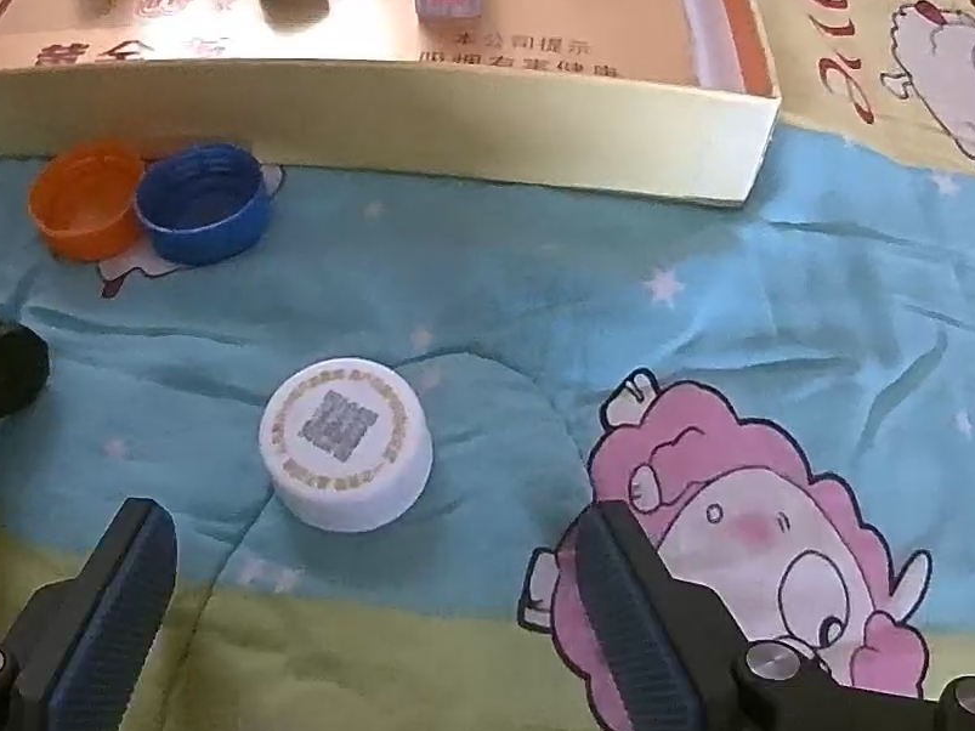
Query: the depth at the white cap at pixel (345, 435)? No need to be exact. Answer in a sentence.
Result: The camera sees the white cap at pixel (345, 435) at a depth of 13 centimeters.
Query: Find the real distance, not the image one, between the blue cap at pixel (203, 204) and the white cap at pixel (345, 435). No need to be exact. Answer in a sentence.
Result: In the real scene, the blue cap at pixel (203, 204) and the white cap at pixel (345, 435) are separated by 8 centimeters, point to point.
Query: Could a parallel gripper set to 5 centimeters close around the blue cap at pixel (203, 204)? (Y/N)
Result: Y
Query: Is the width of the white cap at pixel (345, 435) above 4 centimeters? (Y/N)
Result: N
